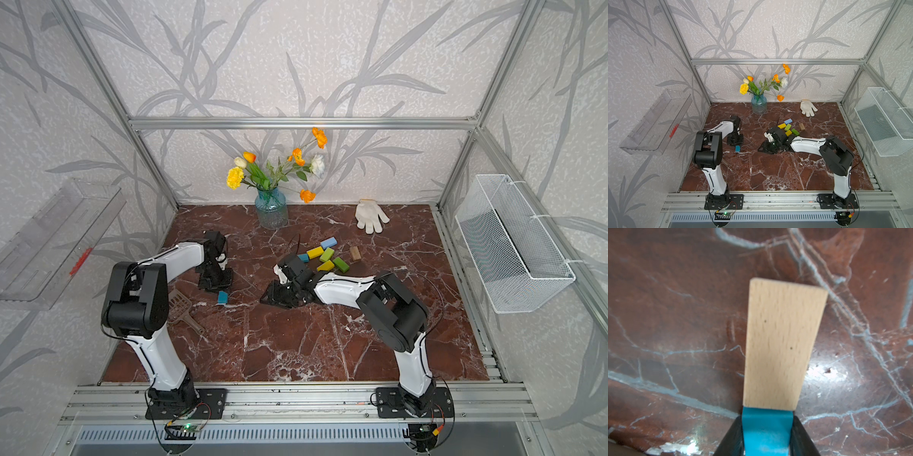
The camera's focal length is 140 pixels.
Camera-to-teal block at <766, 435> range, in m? 0.083m.
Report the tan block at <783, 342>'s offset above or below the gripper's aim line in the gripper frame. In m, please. Up by 0.064m.
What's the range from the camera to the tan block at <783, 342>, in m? 0.057m.
